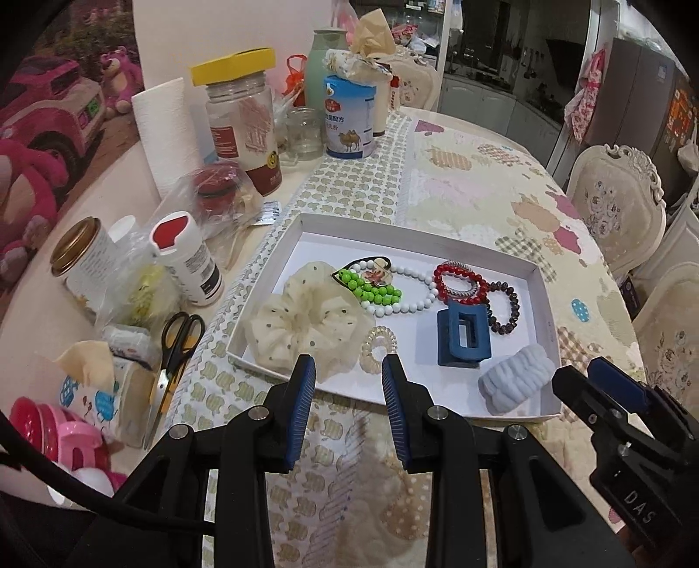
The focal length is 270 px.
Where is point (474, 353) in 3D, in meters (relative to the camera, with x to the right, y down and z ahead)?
(0.121, 0.058, 0.235)

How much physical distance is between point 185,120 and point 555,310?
23.07 inches

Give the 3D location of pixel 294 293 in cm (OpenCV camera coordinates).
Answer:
(-5.5, 0.0, 26.7)

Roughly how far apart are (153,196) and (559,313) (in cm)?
63.5

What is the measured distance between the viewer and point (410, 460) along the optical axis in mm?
65

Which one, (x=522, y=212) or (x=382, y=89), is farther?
(x=382, y=89)

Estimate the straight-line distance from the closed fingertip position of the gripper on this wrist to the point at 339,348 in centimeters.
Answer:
10.3

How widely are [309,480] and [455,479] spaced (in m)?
0.19

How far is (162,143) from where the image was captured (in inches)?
10.28

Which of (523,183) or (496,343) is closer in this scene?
(496,343)

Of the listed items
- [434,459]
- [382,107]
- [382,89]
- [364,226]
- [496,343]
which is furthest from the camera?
[382,107]

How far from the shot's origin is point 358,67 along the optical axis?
12.97 inches

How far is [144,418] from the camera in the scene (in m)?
0.20

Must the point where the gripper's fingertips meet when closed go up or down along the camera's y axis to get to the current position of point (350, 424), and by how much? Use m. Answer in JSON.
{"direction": "down", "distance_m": 0.083}

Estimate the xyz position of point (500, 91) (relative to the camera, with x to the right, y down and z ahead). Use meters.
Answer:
(1.777, -2.367, 2.106)

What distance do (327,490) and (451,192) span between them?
482mm

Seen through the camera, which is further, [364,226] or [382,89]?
[382,89]

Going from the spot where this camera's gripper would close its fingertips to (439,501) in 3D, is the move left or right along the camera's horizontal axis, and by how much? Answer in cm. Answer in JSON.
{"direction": "right", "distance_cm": 2.1}

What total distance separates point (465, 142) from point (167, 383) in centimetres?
82.3

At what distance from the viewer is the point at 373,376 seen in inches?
9.74

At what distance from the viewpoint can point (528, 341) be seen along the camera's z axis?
0.882 feet

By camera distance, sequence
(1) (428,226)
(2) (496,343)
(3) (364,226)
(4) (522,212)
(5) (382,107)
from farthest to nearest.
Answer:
(5) (382,107) → (4) (522,212) → (1) (428,226) → (3) (364,226) → (2) (496,343)

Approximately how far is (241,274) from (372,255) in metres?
0.17

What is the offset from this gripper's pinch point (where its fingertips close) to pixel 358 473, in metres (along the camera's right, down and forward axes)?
(0.009, 0.122, 0.065)

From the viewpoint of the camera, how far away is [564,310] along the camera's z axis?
296mm

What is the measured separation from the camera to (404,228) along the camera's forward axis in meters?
0.33

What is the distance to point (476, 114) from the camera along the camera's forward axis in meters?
2.44
